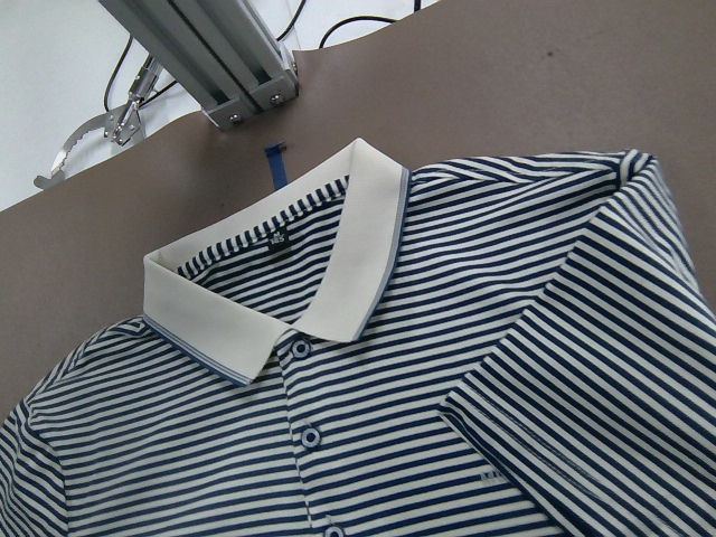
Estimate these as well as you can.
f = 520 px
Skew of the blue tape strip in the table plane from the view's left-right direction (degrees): 77
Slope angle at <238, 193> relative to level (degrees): 0
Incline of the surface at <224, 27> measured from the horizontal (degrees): 89
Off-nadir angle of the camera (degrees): 26
